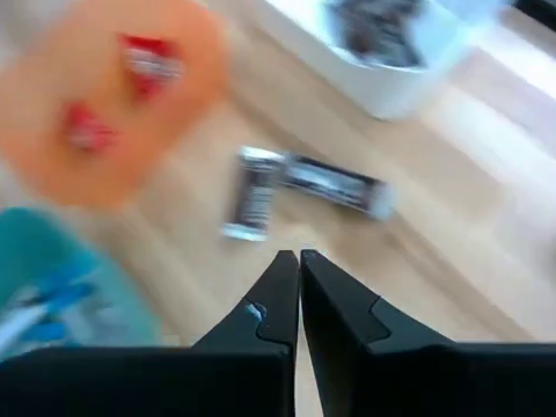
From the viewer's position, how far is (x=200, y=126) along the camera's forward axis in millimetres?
330

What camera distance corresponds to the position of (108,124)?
337 mm

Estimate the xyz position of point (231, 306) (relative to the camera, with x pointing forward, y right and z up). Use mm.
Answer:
(285, -36, -74)

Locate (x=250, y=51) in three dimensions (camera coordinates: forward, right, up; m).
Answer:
(0.347, -0.025, 0.146)

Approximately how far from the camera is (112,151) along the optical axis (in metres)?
0.26

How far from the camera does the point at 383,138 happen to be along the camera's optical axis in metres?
0.31

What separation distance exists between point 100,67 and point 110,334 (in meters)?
0.24

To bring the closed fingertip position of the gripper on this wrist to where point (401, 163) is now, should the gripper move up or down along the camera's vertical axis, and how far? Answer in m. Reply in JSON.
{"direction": "up", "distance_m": 0.053}

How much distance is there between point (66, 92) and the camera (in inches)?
13.23

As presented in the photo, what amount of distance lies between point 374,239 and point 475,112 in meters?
0.14

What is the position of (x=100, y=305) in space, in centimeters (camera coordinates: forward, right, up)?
(28.0, -13.4, -7.3)

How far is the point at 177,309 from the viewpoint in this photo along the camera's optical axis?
0.948 feet

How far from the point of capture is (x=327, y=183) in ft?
0.95

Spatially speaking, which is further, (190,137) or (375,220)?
(190,137)

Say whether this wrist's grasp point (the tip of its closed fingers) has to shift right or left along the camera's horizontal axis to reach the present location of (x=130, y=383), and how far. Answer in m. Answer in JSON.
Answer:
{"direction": "left", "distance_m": 0.022}

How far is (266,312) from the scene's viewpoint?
2.69 inches

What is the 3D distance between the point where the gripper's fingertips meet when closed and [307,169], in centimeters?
19.4

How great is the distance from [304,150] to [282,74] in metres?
0.08

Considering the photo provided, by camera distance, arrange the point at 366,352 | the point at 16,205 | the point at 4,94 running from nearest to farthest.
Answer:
1. the point at 366,352
2. the point at 4,94
3. the point at 16,205

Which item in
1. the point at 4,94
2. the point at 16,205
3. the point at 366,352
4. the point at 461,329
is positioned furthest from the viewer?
the point at 16,205

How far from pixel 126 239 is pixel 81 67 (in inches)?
6.40

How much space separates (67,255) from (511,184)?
1.136 feet

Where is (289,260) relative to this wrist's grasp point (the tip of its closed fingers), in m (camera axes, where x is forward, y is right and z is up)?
(-0.011, -0.006, 0.004)

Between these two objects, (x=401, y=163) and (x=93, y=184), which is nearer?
(x=93, y=184)

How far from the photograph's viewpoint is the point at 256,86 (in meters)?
0.34

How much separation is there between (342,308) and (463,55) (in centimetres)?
32.7
